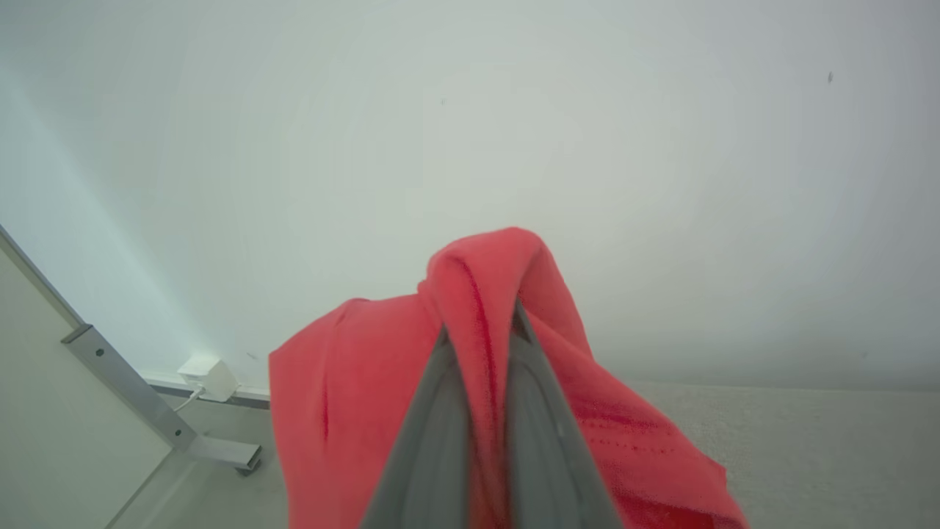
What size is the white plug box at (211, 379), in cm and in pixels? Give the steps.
True span: about 12.5 cm
Edges: (192, 358), (228, 398)
Span in pixels = sqrt((228 - 192)^2 + (398 - 358)^2) = 54 px
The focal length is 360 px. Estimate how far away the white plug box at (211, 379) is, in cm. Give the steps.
Distance from the camera = focal length * true span / span in pixels = 360 * 12.5 / 54 = 83.3 cm
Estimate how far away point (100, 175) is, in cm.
58.1
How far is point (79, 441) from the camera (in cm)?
55.6
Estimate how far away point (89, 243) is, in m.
0.681
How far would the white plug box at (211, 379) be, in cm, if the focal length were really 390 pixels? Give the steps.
Distance from the camera = focal length * true span / span in pixels = 390 * 12.5 / 54 = 90.3 cm
